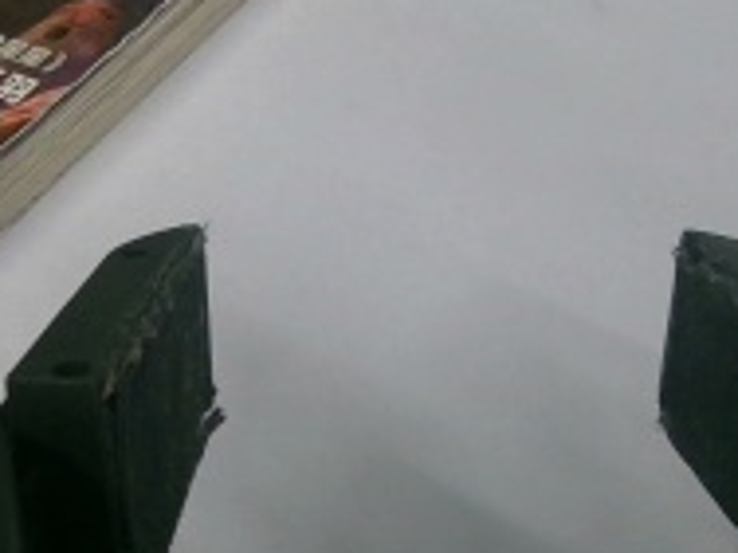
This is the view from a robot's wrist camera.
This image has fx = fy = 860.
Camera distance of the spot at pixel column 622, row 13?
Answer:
It's about 0.196 m away.
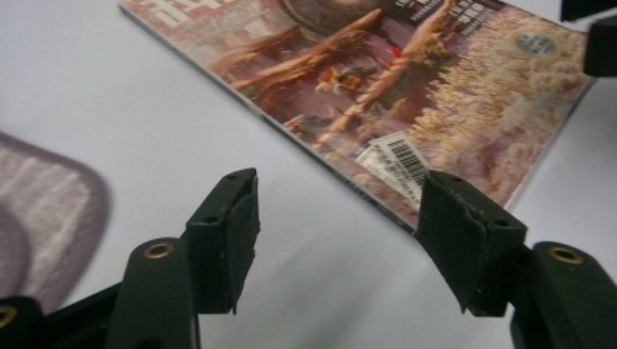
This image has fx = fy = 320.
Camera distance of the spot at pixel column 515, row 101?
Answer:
It's about 0.169 m away.
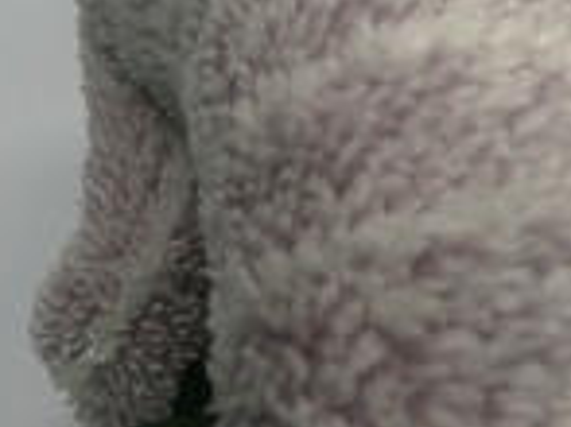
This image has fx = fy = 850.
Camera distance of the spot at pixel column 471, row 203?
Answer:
It's about 0.060 m away.
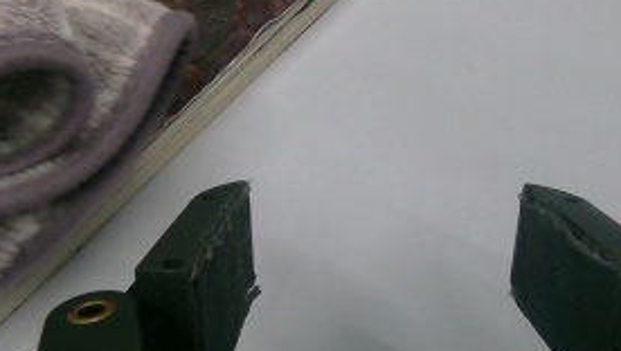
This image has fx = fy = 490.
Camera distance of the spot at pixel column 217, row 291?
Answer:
It's about 0.077 m away.
